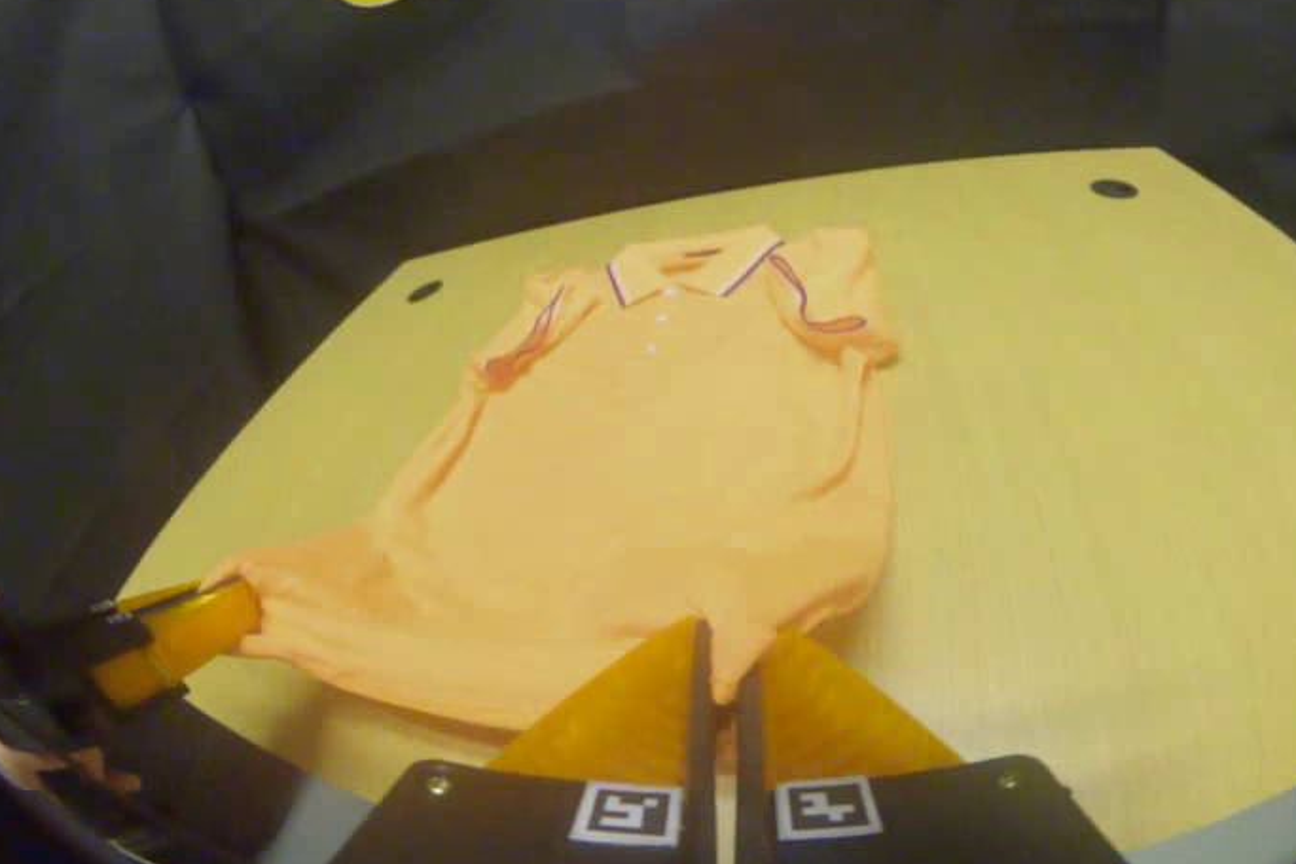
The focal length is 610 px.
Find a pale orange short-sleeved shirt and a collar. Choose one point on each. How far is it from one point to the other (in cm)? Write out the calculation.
Pale orange short-sleeved shirt: at (645, 486), depth ~ 35.9 cm
Collar: at (694, 262), depth ~ 57.3 cm
Gap in the image plane ~ 19.7 cm
Depth gap = 57.3 - 35.9 = 21.4 cm
Distance = sqrt(gap in the image plane**2 + depth gap**2) = sqrt(19.7**2 + 21.4**2) = 29.1 cm
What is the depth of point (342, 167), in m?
0.740
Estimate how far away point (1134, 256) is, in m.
0.433
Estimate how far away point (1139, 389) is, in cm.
32.1
